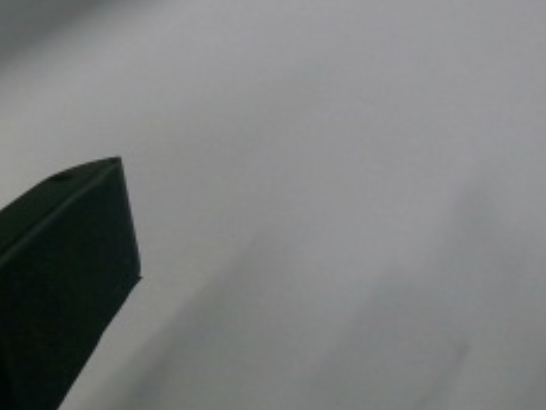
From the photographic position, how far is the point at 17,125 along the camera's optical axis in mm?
154

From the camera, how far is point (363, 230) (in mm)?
133

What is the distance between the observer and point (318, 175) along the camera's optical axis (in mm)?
142

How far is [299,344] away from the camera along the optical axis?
4.69 inches

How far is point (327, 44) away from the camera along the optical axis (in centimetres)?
16.6

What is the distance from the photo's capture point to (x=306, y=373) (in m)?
0.116

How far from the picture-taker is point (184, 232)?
0.135 metres

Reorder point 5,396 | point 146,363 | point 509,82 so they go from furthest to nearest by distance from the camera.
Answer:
1. point 509,82
2. point 146,363
3. point 5,396

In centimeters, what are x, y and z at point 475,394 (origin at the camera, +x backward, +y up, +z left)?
(-11.1, -4.2, -4.5)

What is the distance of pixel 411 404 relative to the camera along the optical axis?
0.111 metres

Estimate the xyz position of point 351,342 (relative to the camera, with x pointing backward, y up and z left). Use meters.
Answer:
(-0.119, -0.032, -0.018)

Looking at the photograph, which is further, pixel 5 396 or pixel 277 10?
pixel 277 10

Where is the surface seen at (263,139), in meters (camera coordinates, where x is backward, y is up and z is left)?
(-0.148, 0.019, 0.002)

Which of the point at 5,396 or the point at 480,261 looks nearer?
the point at 5,396

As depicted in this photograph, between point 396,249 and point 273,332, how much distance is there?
3.7cm

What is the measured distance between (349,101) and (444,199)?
4.2 cm

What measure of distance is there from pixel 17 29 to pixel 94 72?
3.2cm

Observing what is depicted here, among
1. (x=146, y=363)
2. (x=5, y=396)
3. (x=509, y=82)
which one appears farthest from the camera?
(x=509, y=82)

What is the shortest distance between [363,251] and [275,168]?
34 millimetres

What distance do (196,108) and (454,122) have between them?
0.076 m

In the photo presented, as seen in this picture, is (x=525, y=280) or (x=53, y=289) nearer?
(x=53, y=289)

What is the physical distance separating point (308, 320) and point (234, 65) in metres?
0.084

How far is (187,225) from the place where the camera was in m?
0.136
